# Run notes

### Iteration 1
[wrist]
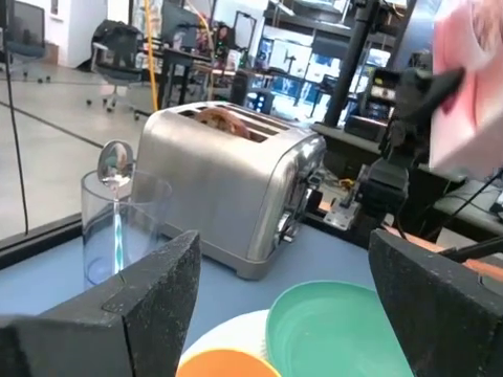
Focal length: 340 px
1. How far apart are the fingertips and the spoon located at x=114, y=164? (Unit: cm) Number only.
27.9

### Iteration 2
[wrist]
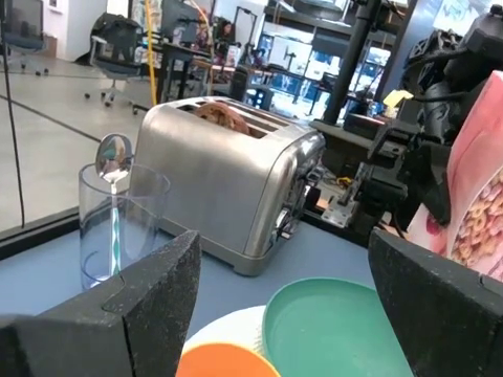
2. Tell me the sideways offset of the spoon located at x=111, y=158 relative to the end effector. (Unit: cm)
15.3 left

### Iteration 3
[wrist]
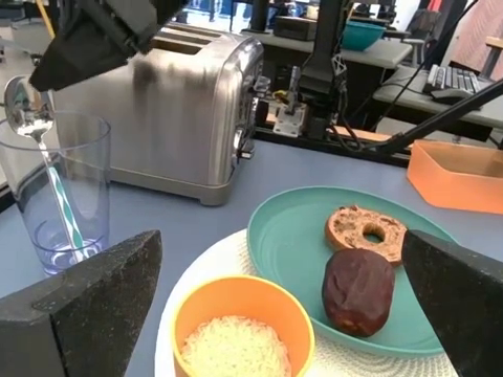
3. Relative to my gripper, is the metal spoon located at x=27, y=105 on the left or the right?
left
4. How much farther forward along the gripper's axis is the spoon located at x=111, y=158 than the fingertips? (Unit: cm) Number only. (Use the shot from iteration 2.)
23.5
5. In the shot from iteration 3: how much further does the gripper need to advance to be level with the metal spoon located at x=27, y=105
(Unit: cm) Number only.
18.3
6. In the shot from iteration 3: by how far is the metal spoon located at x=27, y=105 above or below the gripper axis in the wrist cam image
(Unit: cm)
2.8 up
